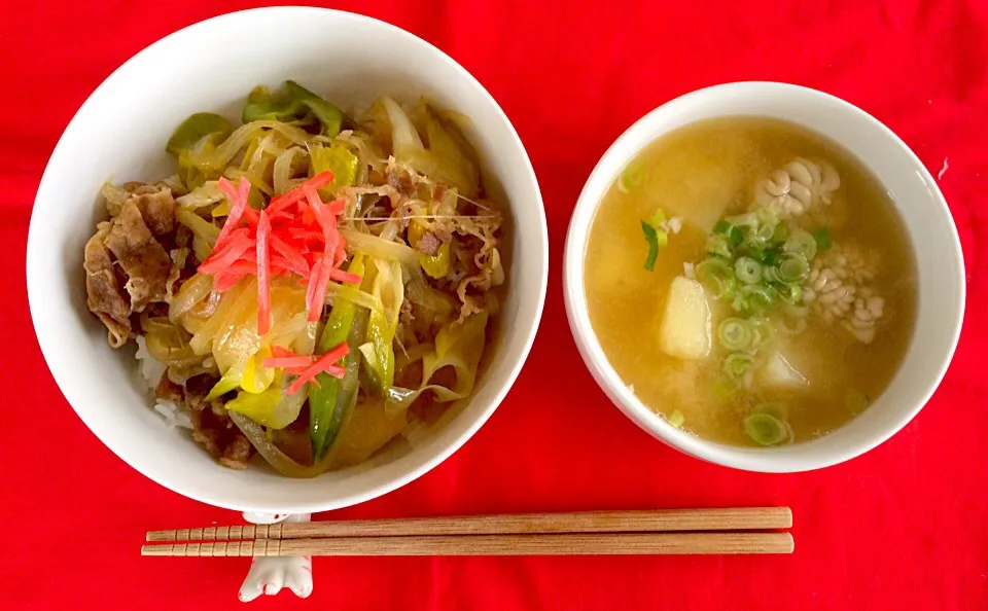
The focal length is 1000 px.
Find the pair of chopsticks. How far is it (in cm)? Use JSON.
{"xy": [496, 533], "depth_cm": 35.0}
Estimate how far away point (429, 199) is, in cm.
32.6
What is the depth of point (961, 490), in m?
0.369
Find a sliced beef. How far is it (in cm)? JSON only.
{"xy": [106, 288], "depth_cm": 30.9}
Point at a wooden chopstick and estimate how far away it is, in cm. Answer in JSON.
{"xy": [496, 543], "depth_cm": 34.8}
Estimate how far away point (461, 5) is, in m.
0.389
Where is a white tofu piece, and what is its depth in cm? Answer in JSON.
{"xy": [685, 321], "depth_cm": 34.5}
